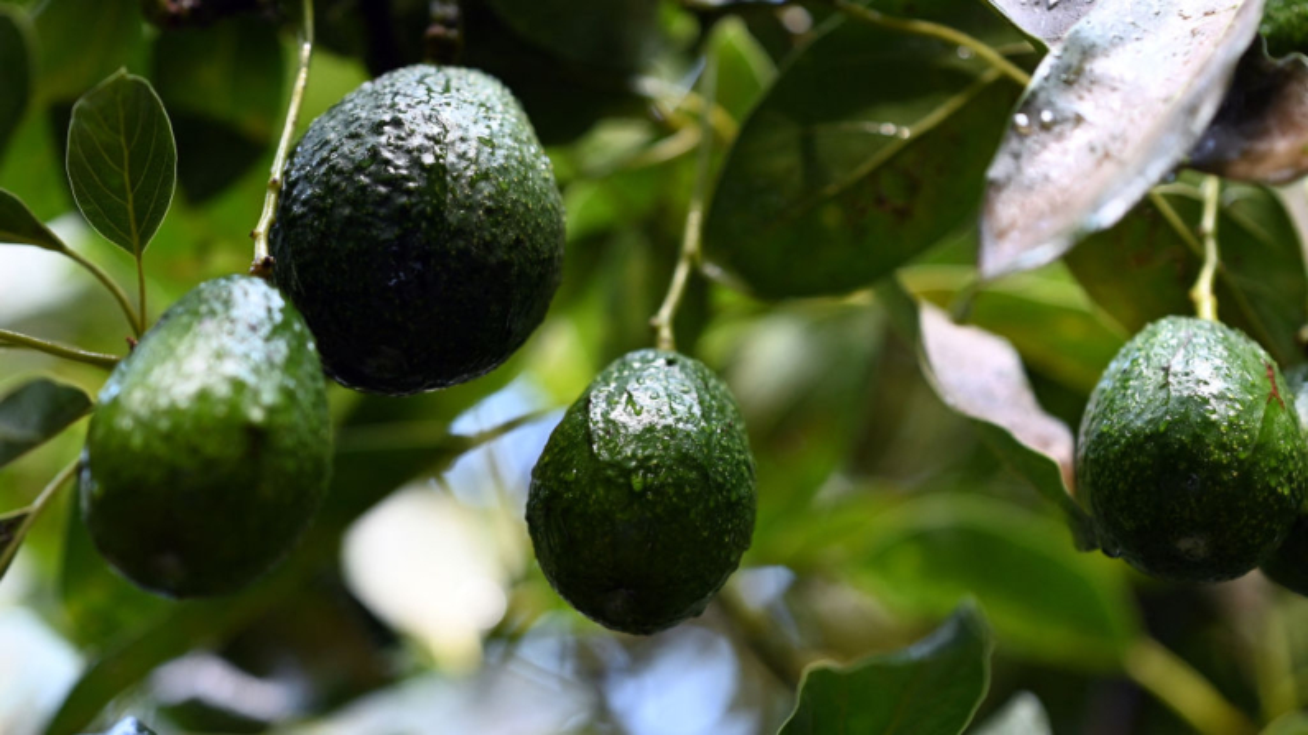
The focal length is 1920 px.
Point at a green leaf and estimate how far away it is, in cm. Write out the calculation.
Position in the image: (853, 163)
Edge pixels: (718, 272), (974, 61)
Size in pixels = sqrt((974 - 718)^2 + (272 - 61)^2) = 332 px
Physical size: about 11.1 cm
Depth = focal length * physical size / size in pixels = 1920 * 11.1 / 332 = 64.2 cm
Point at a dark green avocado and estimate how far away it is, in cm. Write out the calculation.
Position in the image: (420, 229)
Edge pixels: (394, 393), (446, 68)
Size in pixels = sqrt((446 - 394)^2 + (393 - 68)^2) = 329 px
Physical size: about 8.8 cm
Depth = focal length * physical size / size in pixels = 1920 * 8.8 / 329 = 51.4 cm
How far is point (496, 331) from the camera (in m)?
0.521
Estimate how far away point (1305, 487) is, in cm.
51.7
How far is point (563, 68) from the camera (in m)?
0.697
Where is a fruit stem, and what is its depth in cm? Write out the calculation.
Position in the image: (693, 214)
Edge pixels: (667, 349), (716, 56)
Size in pixels = sqrt((716 - 667)^2 + (349 - 56)^2) = 297 px
Physical size: about 9.4 cm
Depth = focal length * physical size / size in pixels = 1920 * 9.4 / 297 = 60.8 cm
